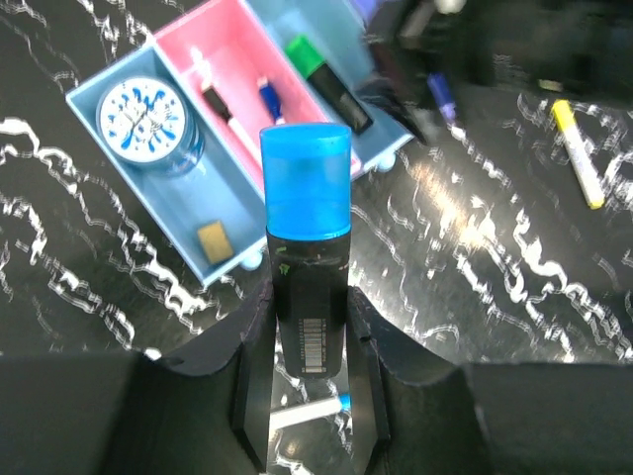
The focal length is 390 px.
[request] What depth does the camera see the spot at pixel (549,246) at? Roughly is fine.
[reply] About 42 cm from the camera.
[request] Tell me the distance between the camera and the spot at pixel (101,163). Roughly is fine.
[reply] The camera is 34 cm from the spot at pixel (101,163).
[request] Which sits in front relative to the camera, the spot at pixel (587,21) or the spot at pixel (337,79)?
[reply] the spot at pixel (587,21)
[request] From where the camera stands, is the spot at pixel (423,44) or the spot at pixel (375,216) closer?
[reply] The spot at pixel (423,44), it seems.
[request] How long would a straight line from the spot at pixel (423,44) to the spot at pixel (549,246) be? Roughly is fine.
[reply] Roughly 33 cm.
